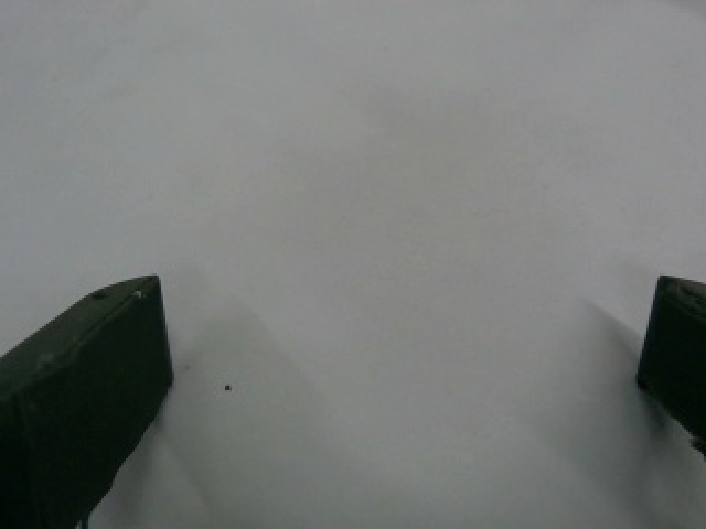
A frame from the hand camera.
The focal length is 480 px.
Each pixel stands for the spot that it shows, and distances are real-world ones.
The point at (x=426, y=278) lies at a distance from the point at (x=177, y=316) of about 5.4 centimeters.
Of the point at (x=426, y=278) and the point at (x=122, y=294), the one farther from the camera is the point at (x=426, y=278).
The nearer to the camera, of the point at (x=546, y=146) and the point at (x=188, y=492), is the point at (x=188, y=492).
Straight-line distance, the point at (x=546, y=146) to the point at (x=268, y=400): 9.1 centimeters.
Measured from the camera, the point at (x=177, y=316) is 10.2 centimeters away.
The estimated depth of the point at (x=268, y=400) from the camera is 9.4 centimeters.
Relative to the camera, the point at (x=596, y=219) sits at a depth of 11.1 centimeters.
